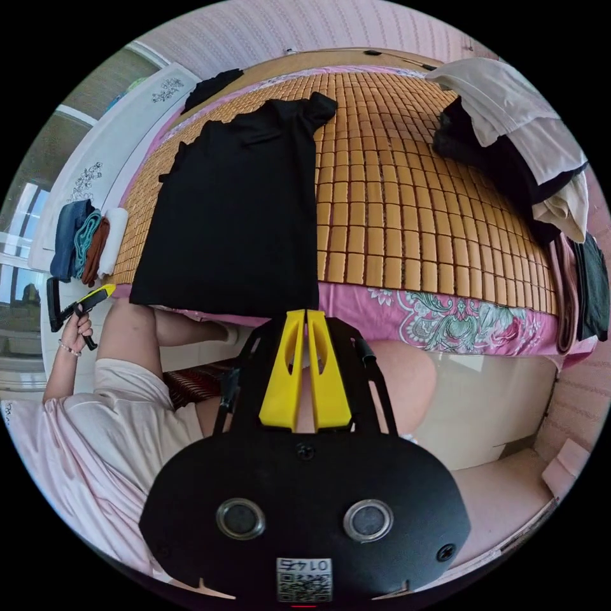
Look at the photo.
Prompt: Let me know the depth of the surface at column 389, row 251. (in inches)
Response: about 8.3in

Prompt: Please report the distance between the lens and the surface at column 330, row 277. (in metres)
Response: about 0.227m

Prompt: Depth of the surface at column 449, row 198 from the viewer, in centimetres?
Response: about 18.6cm

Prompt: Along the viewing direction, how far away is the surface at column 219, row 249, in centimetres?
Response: about 28.2cm

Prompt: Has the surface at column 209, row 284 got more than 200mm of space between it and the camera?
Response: yes

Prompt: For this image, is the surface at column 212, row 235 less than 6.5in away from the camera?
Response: no

